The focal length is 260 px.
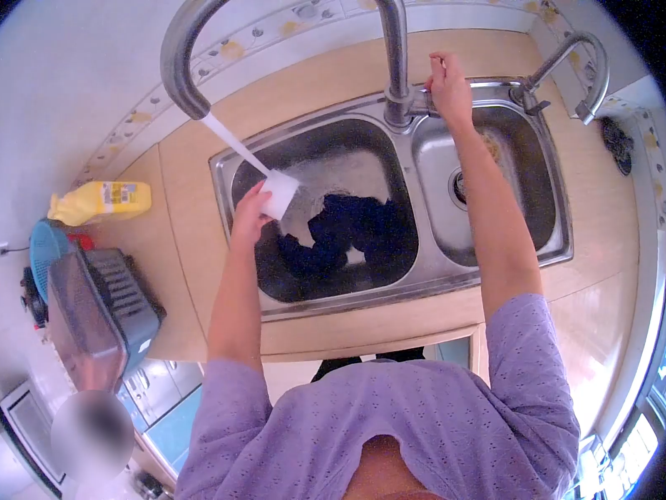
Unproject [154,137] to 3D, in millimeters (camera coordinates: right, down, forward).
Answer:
(-428, -289, 469)

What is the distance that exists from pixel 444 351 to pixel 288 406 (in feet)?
3.05

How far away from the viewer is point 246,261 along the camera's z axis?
0.41 meters

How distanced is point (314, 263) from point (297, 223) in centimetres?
10.9

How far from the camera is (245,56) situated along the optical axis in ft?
1.12

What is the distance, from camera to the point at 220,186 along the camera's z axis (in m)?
0.49

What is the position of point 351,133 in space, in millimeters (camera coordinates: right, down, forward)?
(49, -283, 574)

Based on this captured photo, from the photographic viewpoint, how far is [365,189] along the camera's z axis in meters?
0.59

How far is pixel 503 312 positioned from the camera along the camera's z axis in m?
0.22

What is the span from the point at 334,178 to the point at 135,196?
0.49 m

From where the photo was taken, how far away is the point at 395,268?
59.9 centimetres

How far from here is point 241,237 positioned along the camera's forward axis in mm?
418

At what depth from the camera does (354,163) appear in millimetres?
585

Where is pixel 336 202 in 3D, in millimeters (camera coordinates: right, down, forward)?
(9, -113, 604)

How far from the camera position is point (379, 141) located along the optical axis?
1.858 feet
